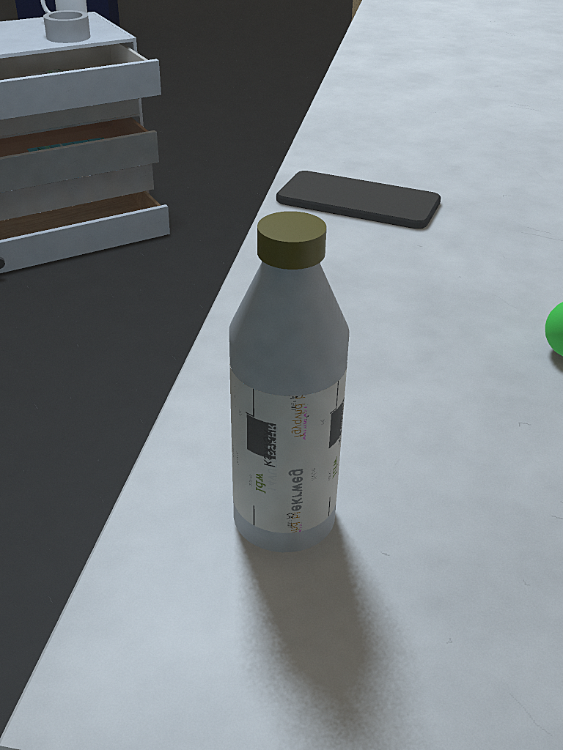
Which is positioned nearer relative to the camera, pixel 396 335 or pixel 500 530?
pixel 500 530

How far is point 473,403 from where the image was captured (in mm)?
544

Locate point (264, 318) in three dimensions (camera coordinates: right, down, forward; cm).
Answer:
(-0.8, -2.5, 36.4)

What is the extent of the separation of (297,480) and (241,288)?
283mm

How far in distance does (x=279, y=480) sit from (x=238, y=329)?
8.1 centimetres

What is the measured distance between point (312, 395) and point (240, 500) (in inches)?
3.38

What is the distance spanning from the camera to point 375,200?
2.557 ft

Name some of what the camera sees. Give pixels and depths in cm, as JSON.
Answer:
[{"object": "bottle", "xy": [287, 390], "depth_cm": 37.3}]

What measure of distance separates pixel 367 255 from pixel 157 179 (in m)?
1.788

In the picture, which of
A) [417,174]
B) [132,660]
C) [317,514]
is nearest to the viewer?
[132,660]

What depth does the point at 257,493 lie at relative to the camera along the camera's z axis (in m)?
0.417

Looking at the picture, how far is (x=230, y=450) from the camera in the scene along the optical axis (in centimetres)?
50.2

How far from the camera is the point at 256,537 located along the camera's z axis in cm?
43.7

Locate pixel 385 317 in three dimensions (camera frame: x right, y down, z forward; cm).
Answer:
(8.0, -4.4, 62.8)

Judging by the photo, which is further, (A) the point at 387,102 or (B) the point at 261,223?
(A) the point at 387,102

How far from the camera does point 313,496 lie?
1.371 feet

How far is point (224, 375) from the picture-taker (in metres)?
0.564

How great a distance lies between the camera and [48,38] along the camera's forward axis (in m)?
1.896
